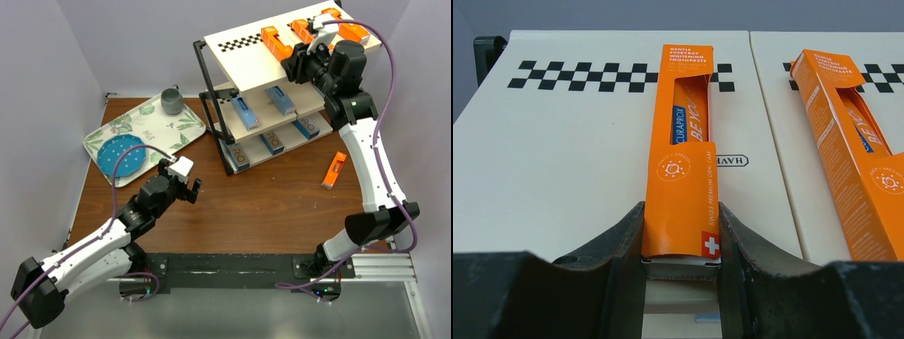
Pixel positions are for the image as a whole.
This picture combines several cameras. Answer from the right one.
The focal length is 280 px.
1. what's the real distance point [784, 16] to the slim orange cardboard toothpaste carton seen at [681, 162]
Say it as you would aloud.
fifty-one centimetres
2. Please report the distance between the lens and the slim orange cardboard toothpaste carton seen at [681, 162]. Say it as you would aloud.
thirteen centimetres
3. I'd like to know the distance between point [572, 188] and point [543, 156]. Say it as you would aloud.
three centimetres
